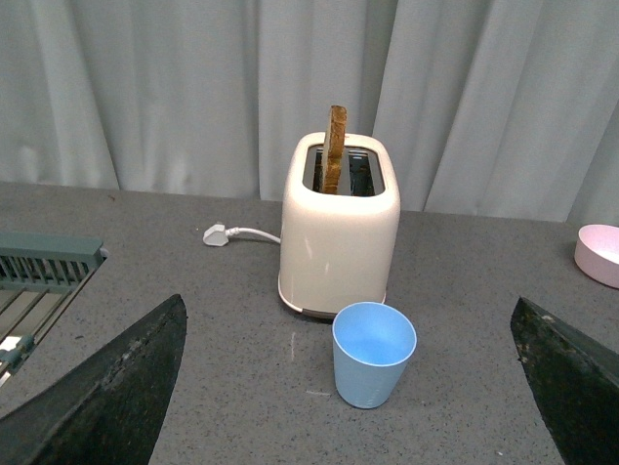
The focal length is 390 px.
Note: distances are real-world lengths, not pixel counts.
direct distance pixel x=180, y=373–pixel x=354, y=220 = 242 millimetres
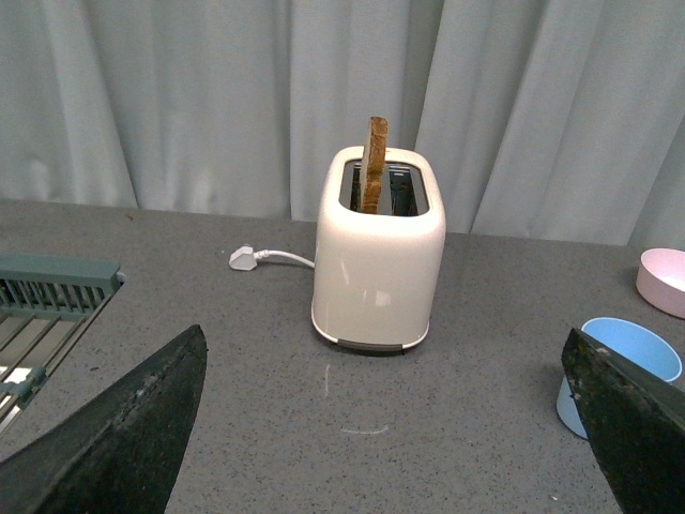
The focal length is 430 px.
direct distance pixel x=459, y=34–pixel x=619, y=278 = 426 millimetres
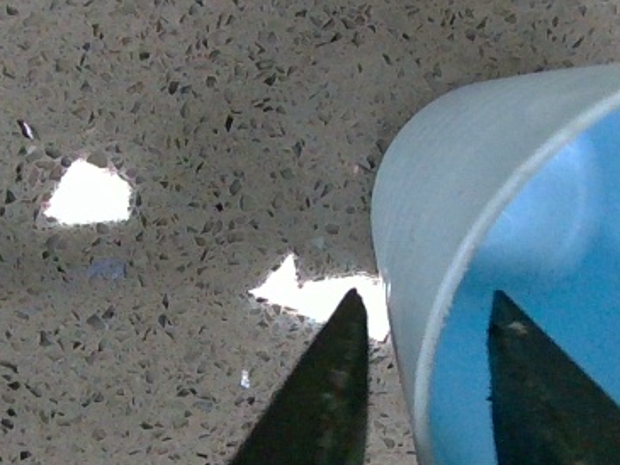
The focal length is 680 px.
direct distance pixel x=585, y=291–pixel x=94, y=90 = 112 millimetres
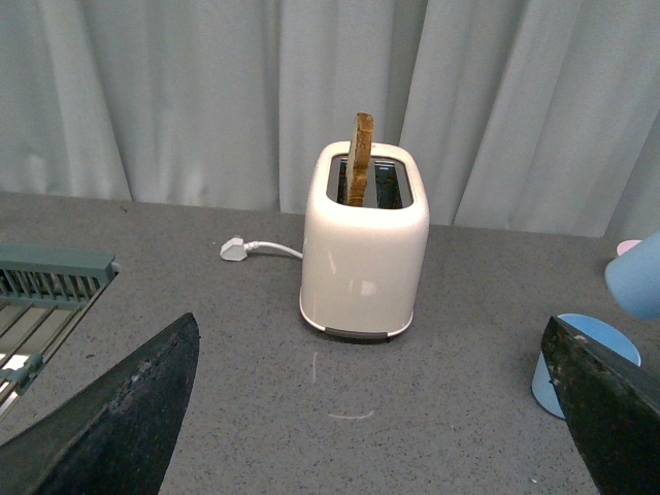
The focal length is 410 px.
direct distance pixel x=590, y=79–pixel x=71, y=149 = 815 millimetres
